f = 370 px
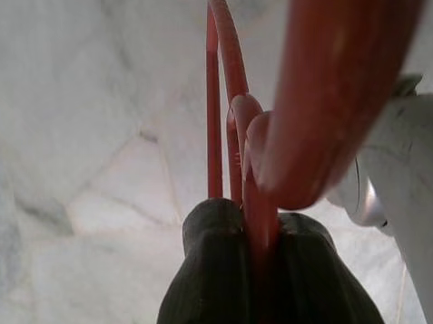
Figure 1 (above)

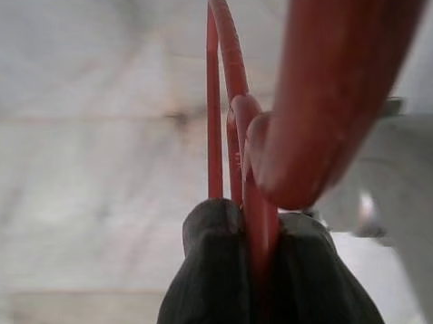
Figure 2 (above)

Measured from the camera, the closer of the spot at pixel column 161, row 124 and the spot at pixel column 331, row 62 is the spot at pixel column 331, row 62.
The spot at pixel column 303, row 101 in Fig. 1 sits 7.9cm from the camera.
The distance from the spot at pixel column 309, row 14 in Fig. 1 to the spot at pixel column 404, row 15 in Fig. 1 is 1.7cm.
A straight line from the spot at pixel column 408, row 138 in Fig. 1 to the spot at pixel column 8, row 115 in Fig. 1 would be 65.7cm long.
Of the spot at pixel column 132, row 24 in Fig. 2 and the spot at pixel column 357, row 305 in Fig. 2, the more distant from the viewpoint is the spot at pixel column 132, row 24 in Fig. 2.
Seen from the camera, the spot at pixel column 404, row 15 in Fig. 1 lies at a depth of 7.0cm.
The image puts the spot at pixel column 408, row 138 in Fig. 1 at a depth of 17.3cm.
